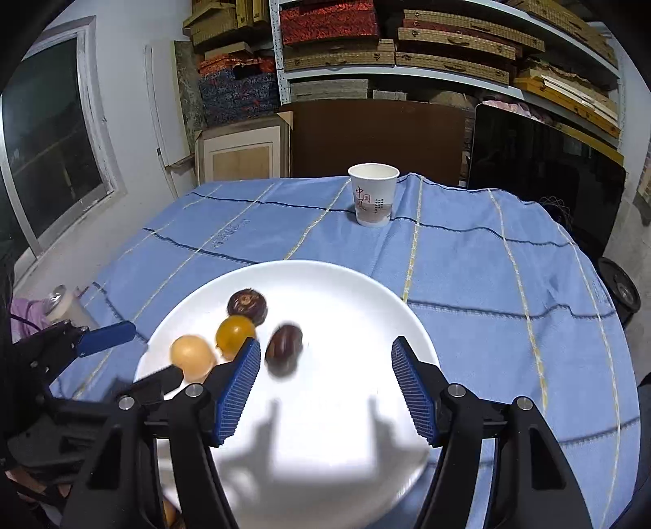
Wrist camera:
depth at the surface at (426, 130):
0.92 m
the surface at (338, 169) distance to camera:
1.15 m
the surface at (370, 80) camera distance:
0.90 m
